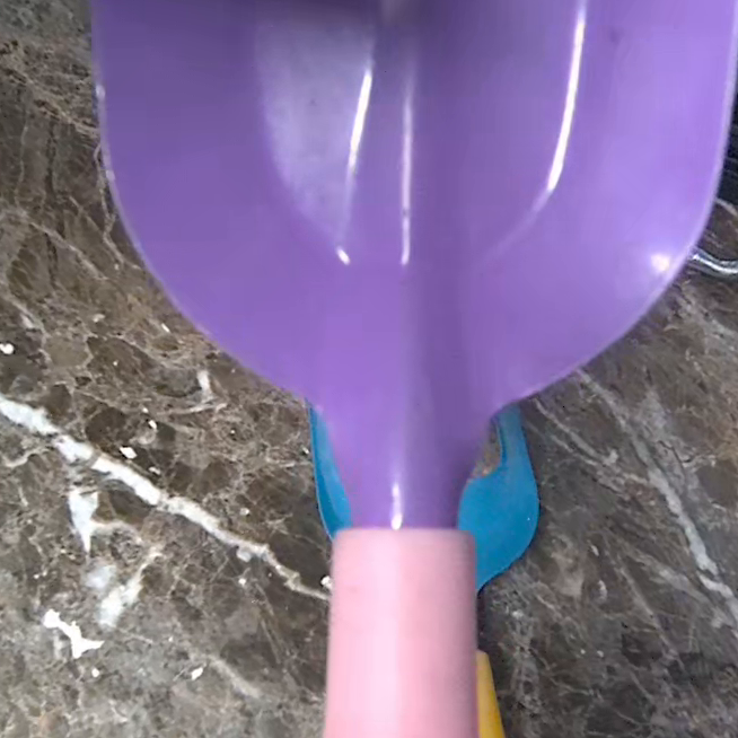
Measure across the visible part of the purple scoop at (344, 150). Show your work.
True span ≈ 6.9 cm
Edges: (106, 154), (722, 146)
Span in the image = √((722 − 106)² + (154 − 146)²) = 616 px
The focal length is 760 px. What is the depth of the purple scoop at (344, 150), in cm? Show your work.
Depth = focal length × true span / span in the image = 760 × 6.9 / 616 = 8.5 cm
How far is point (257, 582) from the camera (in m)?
0.233
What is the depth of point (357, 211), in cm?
9.3
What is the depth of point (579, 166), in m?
0.091
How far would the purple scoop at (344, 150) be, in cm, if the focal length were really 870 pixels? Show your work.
Depth = focal length × true span / span in the image = 870 × 6.9 / 616 = 9.7 cm
